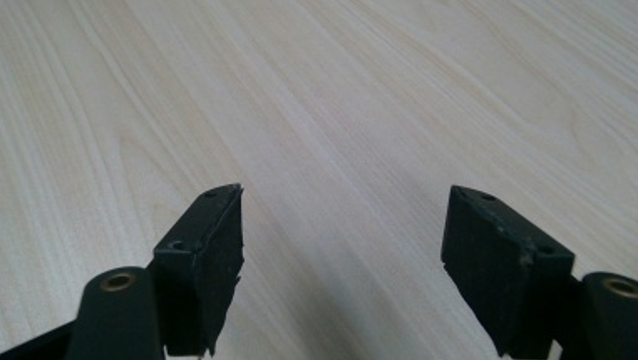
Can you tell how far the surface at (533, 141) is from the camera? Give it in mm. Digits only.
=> 169
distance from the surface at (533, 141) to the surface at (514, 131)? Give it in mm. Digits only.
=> 9
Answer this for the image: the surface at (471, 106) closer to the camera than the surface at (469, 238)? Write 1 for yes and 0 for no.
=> 0
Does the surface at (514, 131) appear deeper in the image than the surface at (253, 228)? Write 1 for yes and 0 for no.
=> 1
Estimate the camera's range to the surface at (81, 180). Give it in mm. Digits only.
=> 153
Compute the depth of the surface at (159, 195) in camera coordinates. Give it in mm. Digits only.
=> 151
